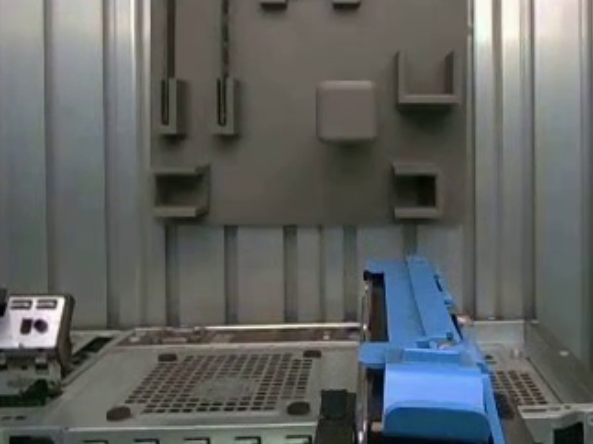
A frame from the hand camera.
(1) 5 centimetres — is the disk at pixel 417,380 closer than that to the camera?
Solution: no
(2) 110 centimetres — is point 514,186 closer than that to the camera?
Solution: yes
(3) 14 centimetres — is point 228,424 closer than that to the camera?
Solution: no
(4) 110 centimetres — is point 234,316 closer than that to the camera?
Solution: yes
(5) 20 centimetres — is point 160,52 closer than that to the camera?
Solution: no
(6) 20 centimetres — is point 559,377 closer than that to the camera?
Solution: no
